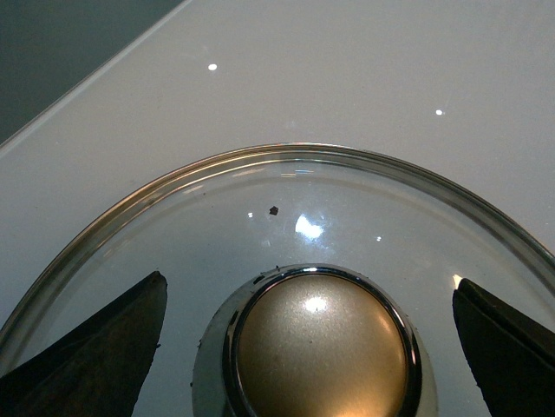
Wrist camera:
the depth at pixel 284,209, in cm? 18.0 centimetres
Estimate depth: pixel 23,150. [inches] 8.5 inches
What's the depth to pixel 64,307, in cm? 15.0 centimetres
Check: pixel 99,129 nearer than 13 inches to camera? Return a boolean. True
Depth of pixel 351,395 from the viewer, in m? 0.070 metres
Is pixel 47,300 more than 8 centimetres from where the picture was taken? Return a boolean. True
